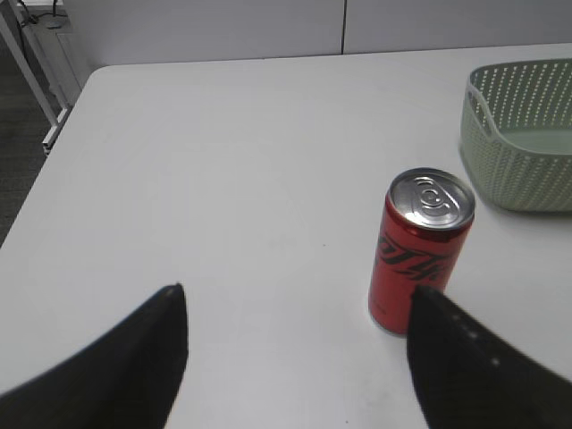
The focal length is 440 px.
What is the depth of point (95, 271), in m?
0.40
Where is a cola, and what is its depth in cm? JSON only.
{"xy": [417, 252], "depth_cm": 27.8}
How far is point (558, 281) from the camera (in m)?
0.41
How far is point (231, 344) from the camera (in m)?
0.36
